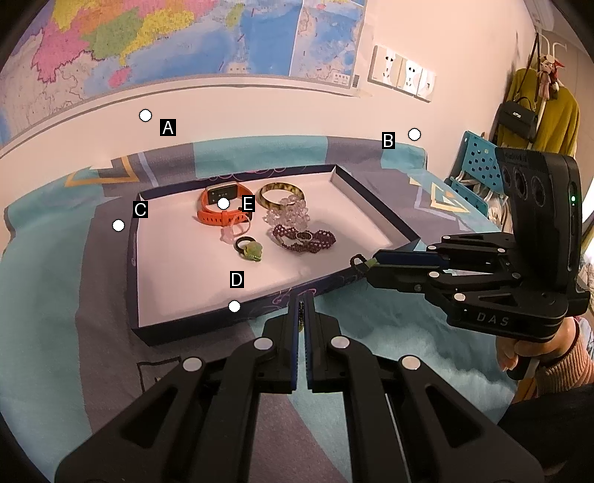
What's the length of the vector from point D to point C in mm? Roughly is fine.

202 mm

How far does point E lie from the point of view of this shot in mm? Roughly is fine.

280 mm

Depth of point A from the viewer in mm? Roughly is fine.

249 mm

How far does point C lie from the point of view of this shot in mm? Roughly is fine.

218 mm

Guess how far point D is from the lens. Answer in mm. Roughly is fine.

150 mm

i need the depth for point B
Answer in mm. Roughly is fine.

538 mm

